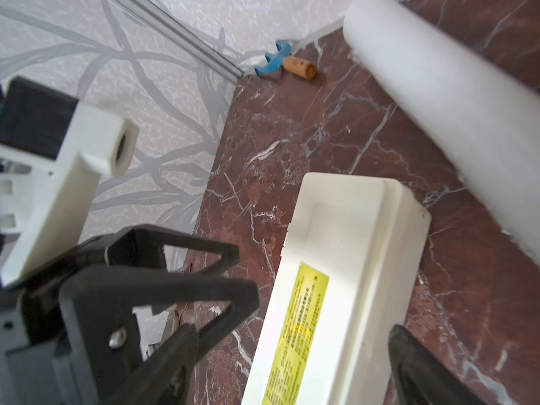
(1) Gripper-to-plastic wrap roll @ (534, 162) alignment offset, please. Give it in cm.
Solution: That's 13.1 cm to the right and 5.2 cm up.
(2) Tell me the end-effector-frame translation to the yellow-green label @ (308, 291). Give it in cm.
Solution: The fingertips will meet the yellow-green label @ (308, 291) after a gripper-frame move of 1.3 cm to the right, 3.8 cm down and 5.8 cm forward.
